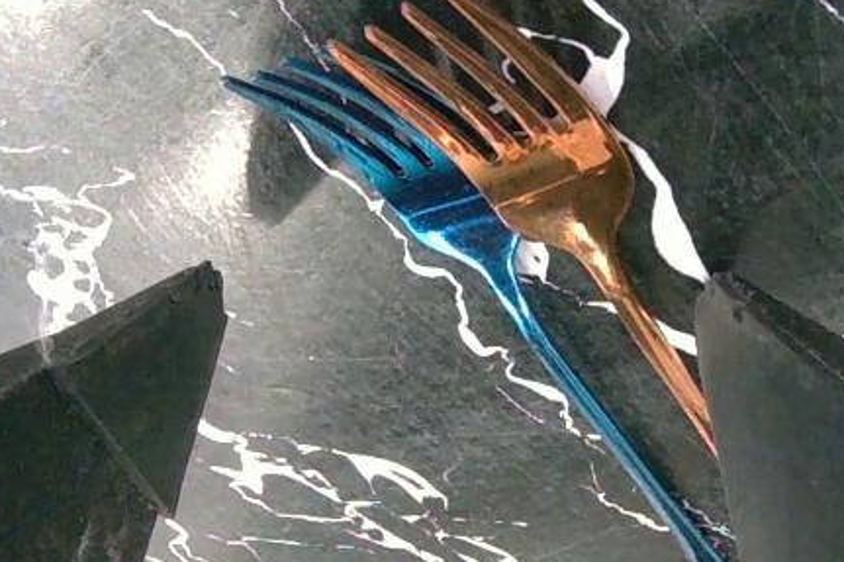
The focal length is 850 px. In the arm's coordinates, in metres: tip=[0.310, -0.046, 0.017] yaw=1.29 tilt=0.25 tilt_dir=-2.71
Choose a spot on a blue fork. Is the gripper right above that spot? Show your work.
Blue fork: pixel (308, 94)
Where the gripper would land: (458, 264)
Offset right in the image ≈ -0.023 m
Offset up in the image ≈ 0.036 m
Image right, in the arm's axes = (cos(yaw), sin(yaw)) = (cos(1.29), sin(1.29)) = (0.277, 0.961)
Image up, in the arm's axes = (-sin(yaw), cos(yaw)) = (-0.961, 0.277)
Move = offset right · image right + offset up · image up = -0.023 · (0.277, 0.961) + 0.036 · (-0.961, 0.277) = (-0.041, -0.012) m
Target = tip + move = (0.310, -0.046) + (-0.041, -0.012) = (0.269, -0.058) m
Distance to move = √((-0.041)² + (-0.012)²) = 0.043 m
Lined up (within 0.02 m)? 0.043 ≥ 0.02, so no
